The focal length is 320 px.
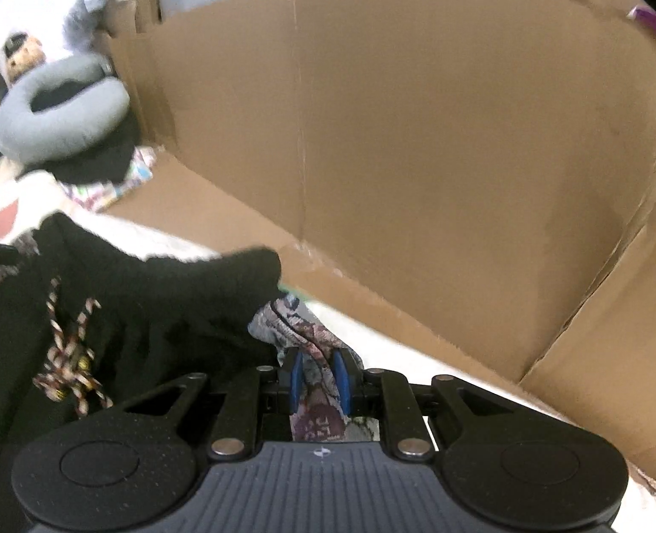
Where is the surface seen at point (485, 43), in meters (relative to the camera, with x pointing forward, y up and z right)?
(0.093, 0.091, 0.064)

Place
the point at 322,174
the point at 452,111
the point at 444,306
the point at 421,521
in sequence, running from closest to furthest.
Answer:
1. the point at 421,521
2. the point at 452,111
3. the point at 444,306
4. the point at 322,174

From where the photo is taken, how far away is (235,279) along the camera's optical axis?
6.50 inches

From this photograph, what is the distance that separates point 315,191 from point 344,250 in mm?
50

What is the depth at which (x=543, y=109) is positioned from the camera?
0.293 ft

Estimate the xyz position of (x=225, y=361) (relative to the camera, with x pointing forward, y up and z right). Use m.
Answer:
(0.148, -0.047, -0.051)

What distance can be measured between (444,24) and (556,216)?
3.75 inches

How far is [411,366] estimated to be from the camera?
17.4cm

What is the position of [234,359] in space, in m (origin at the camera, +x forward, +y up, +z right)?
(0.149, -0.046, -0.047)

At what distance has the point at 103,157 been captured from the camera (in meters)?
0.346

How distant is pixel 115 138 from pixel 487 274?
0.493m

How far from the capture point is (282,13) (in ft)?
0.531

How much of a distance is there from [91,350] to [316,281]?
0.172 m

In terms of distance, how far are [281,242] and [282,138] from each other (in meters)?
0.095

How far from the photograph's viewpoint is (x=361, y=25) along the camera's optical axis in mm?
131

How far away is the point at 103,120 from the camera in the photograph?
1.062 feet

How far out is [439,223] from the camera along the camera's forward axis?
0.163 metres

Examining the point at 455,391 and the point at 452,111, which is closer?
the point at 455,391

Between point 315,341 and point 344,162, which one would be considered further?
point 344,162

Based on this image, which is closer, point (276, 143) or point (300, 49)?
point (300, 49)

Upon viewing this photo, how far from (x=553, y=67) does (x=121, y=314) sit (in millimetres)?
246

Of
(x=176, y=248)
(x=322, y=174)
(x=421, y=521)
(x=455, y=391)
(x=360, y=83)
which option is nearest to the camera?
(x=421, y=521)

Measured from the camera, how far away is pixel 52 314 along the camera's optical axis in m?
0.154
